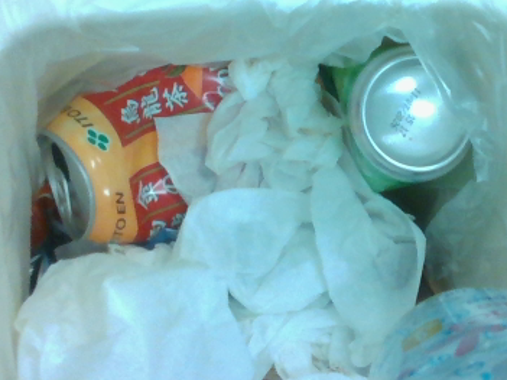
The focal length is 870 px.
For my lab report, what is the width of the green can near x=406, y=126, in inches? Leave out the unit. 1.9
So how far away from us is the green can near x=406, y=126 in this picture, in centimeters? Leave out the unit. 39.6
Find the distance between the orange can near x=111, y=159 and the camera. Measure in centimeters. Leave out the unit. 42.6
